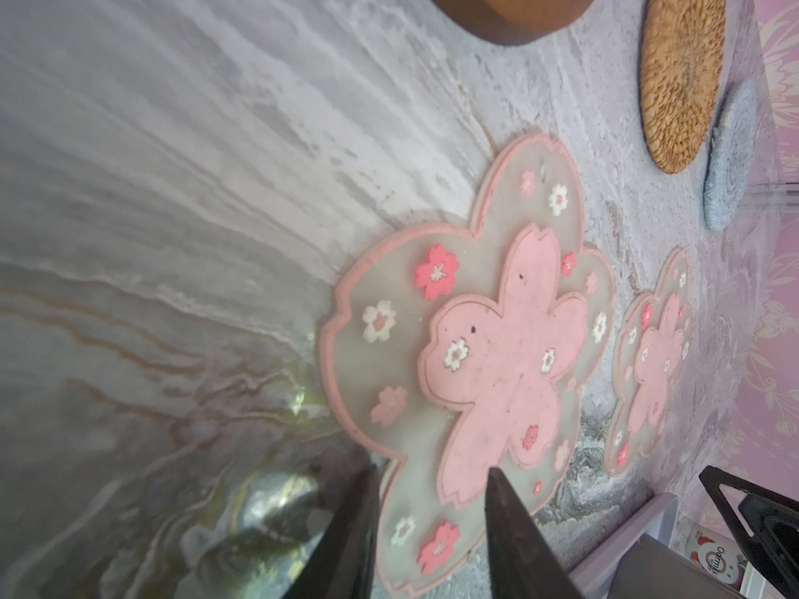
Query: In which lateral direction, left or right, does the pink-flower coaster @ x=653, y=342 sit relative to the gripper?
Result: Right
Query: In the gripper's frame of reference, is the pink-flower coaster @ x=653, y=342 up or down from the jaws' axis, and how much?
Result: Down by 0.043 metres
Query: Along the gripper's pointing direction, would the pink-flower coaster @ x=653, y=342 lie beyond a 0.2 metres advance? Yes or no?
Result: No
